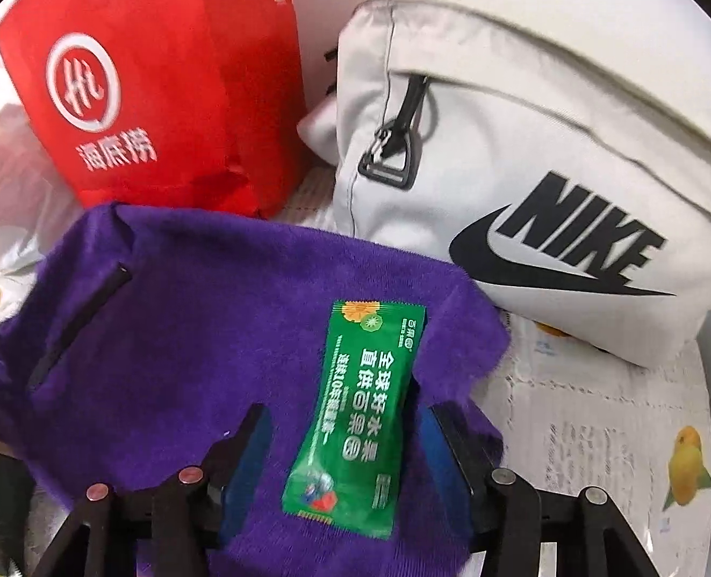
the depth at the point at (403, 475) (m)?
0.131 m.
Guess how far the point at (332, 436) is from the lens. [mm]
Somewhere near 149 mm.
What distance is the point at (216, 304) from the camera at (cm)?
20.3 cm.
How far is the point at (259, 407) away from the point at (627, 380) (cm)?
~23.7 cm
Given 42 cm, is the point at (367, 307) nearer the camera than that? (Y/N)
Y.
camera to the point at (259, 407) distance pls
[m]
0.107 m.
